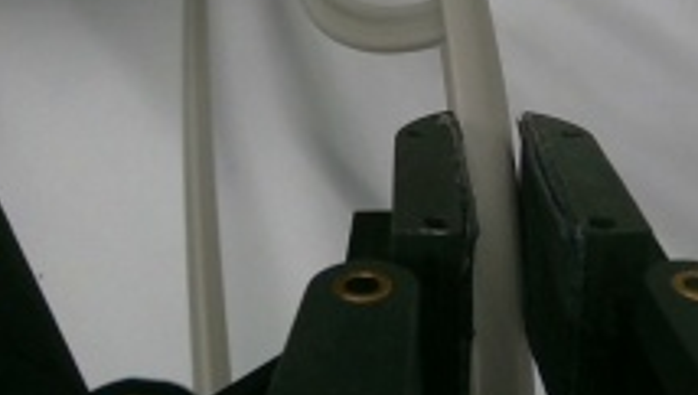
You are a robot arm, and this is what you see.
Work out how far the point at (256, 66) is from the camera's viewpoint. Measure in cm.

25.3

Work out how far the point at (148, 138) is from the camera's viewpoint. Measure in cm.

25.4

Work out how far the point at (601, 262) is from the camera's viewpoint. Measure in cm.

7.3

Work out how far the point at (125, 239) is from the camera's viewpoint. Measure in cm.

23.8

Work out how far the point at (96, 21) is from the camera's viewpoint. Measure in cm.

29.0

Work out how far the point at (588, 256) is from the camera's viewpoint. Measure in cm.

7.3

